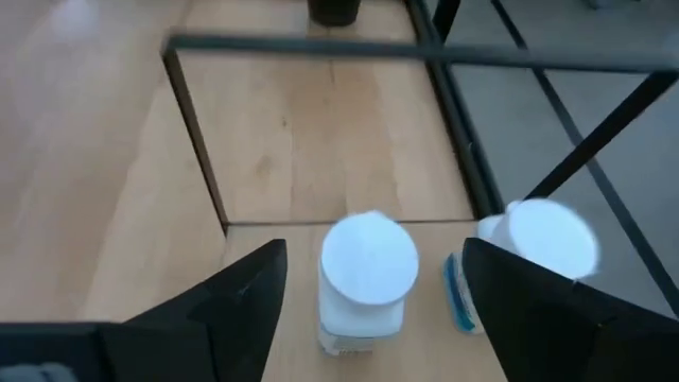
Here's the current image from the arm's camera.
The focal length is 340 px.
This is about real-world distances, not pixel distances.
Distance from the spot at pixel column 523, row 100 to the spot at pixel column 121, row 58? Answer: About 179cm.
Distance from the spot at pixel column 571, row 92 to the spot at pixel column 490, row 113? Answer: About 54cm.
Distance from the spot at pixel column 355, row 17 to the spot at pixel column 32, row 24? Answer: About 38cm.
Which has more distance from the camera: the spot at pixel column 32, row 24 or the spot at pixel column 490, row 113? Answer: The spot at pixel column 490, row 113.
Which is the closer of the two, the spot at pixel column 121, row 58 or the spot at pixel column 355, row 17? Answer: The spot at pixel column 121, row 58.
